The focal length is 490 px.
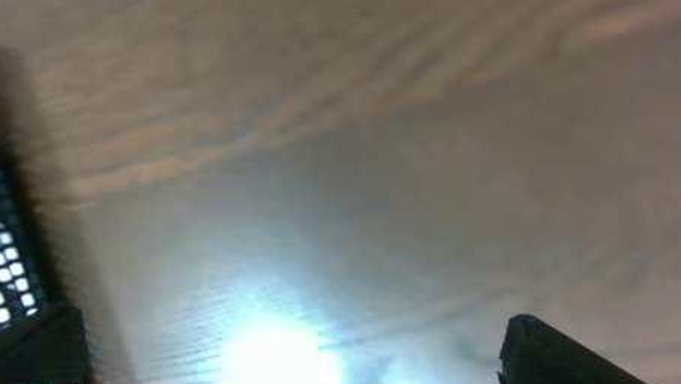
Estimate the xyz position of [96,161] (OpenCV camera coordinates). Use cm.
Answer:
(-19.3, -2.4, 36.6)

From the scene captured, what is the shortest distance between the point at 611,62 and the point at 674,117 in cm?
5.8

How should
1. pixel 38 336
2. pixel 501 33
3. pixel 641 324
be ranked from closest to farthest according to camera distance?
pixel 38 336, pixel 501 33, pixel 641 324

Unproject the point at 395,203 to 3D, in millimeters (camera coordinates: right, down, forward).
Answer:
(39, 8, 368)

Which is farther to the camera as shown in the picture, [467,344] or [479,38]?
[467,344]

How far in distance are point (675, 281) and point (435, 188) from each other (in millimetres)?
181

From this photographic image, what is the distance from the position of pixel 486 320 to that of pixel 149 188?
27.6 cm

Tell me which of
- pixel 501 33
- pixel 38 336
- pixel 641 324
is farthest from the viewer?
pixel 641 324

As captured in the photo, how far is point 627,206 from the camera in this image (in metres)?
0.366

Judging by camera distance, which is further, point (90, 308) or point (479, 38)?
point (90, 308)

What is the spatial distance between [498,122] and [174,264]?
26.7 cm

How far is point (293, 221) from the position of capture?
37.1cm

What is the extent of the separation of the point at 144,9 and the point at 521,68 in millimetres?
279

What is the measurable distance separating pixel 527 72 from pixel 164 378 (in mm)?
365

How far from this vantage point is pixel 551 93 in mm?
355

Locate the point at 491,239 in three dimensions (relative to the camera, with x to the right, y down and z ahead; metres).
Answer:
(0.109, 0.034, 0.371)

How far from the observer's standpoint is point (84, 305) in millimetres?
383

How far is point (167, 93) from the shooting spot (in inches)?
14.09

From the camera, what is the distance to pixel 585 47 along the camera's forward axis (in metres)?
0.350

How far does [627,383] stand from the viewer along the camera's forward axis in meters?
0.072

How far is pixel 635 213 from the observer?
0.367 metres

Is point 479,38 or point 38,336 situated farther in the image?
point 479,38

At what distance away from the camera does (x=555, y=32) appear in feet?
1.145
